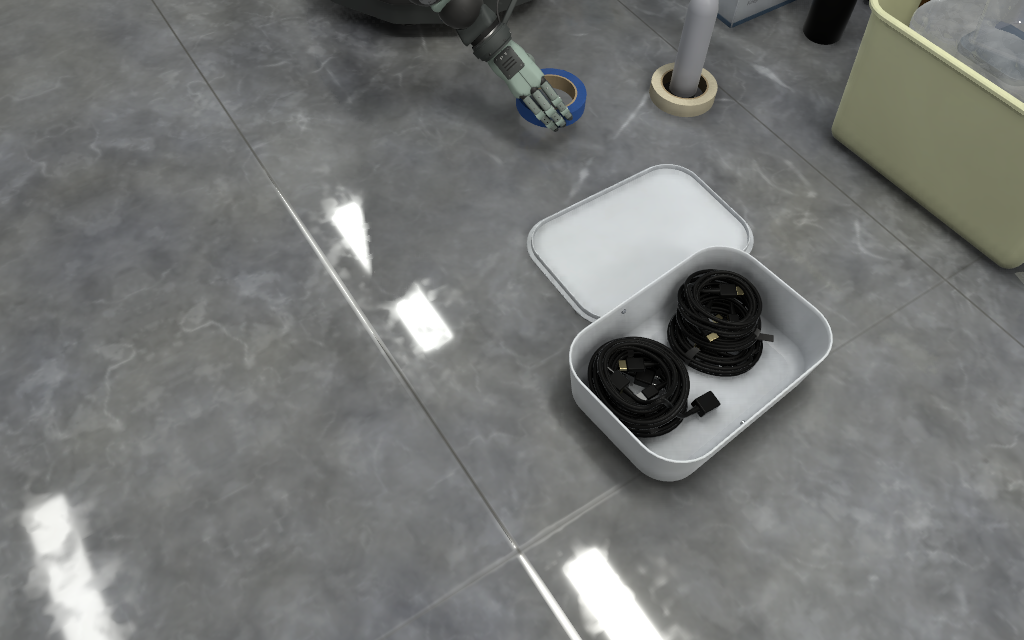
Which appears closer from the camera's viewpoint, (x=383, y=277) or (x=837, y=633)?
(x=837, y=633)

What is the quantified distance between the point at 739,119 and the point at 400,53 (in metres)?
0.60

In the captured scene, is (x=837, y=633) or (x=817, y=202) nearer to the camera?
(x=837, y=633)

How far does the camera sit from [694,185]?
4.234ft

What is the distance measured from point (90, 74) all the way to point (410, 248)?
2.242 feet

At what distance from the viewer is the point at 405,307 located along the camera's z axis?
1.15 metres

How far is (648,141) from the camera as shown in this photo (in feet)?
4.43

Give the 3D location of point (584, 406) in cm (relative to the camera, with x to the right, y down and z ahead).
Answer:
(9.1, 10.9, 102.8)

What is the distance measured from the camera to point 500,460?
1.02 meters

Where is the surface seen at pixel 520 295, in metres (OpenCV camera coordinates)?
(0.012, -0.035, 1.165)

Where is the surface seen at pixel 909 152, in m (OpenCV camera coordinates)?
(0.602, -0.254, 1.240)

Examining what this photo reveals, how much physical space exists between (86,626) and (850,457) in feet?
3.02

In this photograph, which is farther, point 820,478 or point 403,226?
point 403,226

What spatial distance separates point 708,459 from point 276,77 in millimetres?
966

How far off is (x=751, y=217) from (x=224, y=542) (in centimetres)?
87.4

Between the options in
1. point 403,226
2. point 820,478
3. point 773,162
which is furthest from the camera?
point 773,162

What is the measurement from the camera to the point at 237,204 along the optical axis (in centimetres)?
124.7

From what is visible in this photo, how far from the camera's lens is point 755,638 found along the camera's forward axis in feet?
2.98

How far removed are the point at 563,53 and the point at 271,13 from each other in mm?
546

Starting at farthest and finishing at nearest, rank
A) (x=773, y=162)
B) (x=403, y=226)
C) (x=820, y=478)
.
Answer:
(x=773, y=162) → (x=403, y=226) → (x=820, y=478)

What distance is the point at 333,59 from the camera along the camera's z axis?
56.89 inches

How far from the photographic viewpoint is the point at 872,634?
914mm

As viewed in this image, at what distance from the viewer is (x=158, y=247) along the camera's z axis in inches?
47.05
